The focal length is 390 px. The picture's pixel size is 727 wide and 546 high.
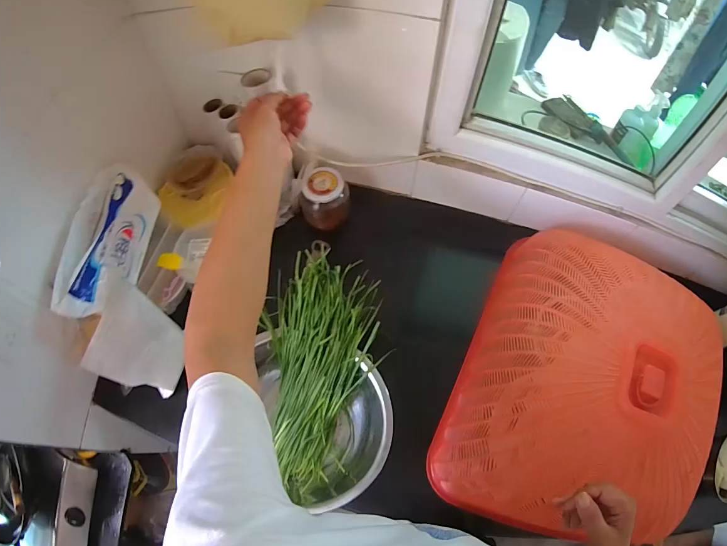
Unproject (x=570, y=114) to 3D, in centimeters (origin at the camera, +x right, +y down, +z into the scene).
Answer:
(43.5, -33.6, 67.7)

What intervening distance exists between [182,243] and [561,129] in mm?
724

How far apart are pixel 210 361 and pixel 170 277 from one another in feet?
1.26

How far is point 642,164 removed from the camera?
2.099 feet

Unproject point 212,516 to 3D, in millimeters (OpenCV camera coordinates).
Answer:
(-91, 145, 183)

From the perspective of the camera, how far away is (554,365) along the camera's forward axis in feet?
1.50

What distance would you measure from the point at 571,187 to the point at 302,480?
26.20 inches

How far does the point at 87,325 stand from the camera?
1.639 feet

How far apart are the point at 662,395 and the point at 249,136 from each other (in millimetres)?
660

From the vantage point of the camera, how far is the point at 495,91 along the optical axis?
0.57 metres

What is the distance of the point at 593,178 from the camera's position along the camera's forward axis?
570 mm

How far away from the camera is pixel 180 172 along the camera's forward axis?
0.67 meters

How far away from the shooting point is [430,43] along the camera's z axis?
1.402ft

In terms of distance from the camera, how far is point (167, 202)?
0.66 meters

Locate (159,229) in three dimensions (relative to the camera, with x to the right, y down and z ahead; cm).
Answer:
(-35.4, -7.4, 59.8)

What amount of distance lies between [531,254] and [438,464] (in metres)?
0.38

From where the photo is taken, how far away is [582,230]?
654mm
